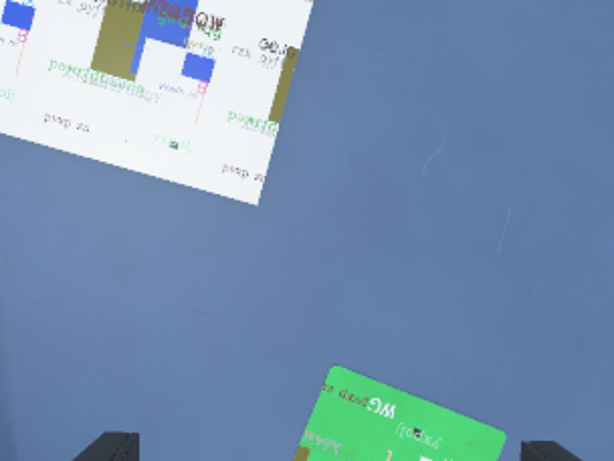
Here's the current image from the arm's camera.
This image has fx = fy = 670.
The spot at pixel (528, 371) lies at roughly 30.0 centimetres from the camera.
A string stretched from the card at (396, 453) to the spot at pixel (190, 164) would measure 15.8 centimetres.
The card at (396, 453) appears at a camera distance of 29.6 centimetres.
Judging by eye, the spot at pixel (257, 7) is 29.8 centimetres from the camera.
The spot at pixel (61, 265) and the spot at pixel (11, 96) are 7.6 centimetres apart.
From where the picture was taken, the spot at pixel (35, 286) is about 29.4 centimetres away.
Looking through the camera, the spot at pixel (190, 164) is about 29.5 centimetres away.
